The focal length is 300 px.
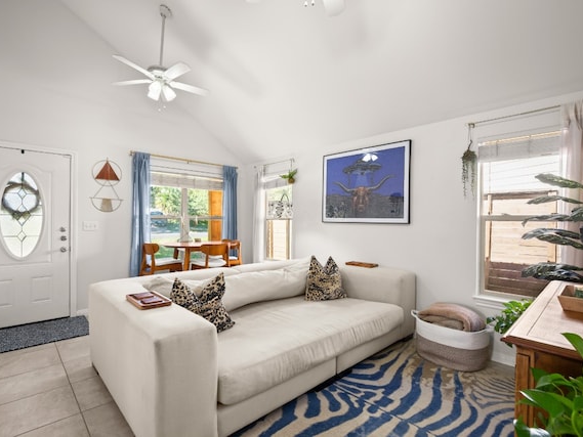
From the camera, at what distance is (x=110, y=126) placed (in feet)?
13.5

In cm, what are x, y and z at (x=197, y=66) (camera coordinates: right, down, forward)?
(-122, -197, 389)

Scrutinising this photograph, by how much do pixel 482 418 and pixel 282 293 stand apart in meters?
1.76

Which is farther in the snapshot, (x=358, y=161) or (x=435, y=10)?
(x=358, y=161)

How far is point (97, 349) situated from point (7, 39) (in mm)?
3706

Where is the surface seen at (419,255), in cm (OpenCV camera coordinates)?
(139, 40, 335)

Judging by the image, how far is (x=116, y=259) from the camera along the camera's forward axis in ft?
13.7

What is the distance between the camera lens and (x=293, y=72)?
3.38m

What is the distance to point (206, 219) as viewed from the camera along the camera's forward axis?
17.4 feet

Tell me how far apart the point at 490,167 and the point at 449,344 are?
167 cm

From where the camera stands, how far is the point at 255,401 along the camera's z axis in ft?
5.84

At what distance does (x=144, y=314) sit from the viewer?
5.36ft

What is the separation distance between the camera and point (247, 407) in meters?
1.74

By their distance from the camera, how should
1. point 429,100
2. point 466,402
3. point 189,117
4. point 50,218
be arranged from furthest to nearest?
point 189,117, point 50,218, point 429,100, point 466,402

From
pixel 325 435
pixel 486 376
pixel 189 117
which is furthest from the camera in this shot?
pixel 189 117

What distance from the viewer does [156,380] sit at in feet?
4.53

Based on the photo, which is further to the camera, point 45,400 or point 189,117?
point 189,117

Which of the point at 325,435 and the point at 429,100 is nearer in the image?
the point at 325,435

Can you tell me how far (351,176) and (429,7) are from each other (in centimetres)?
194

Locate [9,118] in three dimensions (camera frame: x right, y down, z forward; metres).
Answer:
(-3.24, -1.15, 3.40)

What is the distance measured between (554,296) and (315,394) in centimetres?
160

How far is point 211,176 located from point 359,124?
8.89ft

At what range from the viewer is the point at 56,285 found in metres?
3.70
